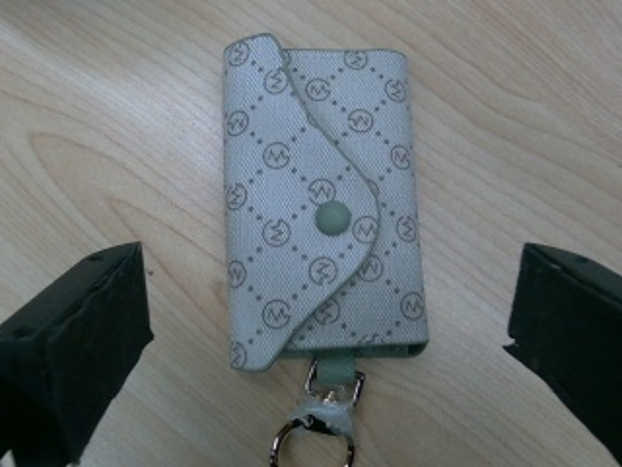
Judging from the image, how far is the key pouch at [323, 205] from pixel [179, 421]?
Answer: about 3.4 inches
depth from camera for the key pouch at [323, 205]
Answer: about 5.0 inches
Guess how far pixel [541, 102] is from the lens.
Answer: about 6.6 inches
How far from the camera would you say pixel [292, 300] is?
Answer: about 4.8 inches
I need to know if pixel [584, 26] is closer than 4.5 inches to the camera.
Answer: no
In the actual world, pixel [90, 390] is how far from pixel [584, 26]?
Answer: about 8.2 inches
Report the depth value at pixel [102, 154].
Answer: about 6.0 inches
